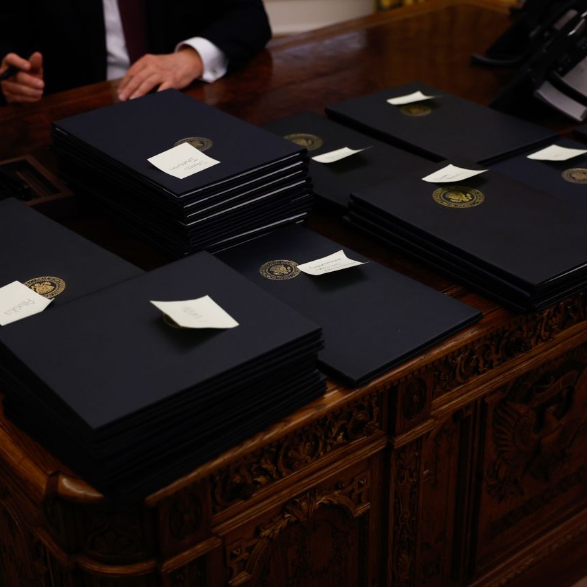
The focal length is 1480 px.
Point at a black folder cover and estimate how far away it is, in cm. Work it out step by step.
Pixel: (142, 345)
Endpoints: (23, 366), (298, 313)
Apparent size = sqrt((298 - 23)**2 + (366 - 313)**2) = 280 px
Actual size ~ 30.3 cm
Depth = focal length * actual size / apparent size = 1480 * 30.3 / 280 = 160.2 cm
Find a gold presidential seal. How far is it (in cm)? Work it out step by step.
Pixel: (458, 197)
Endpoints: (433, 195), (484, 197)
Apparent size = sqrt((484 - 433)**2 + (197 - 195)**2) = 51 px
Actual size ~ 7.0 cm
Depth = focal length * actual size / apparent size = 1480 * 7.0 / 51 = 203.1 cm
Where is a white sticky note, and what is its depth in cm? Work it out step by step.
Pixel: (197, 313)
Endpoints: (152, 303), (236, 321)
Apparent size = sqrt((236 - 152)**2 + (321 - 303)**2) = 86 px
Actual size ~ 9.5 cm
Depth = focal length * actual size / apparent size = 1480 * 9.5 / 86 = 163.5 cm
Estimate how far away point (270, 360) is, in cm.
159.8
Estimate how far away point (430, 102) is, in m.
2.45
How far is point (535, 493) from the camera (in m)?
2.25
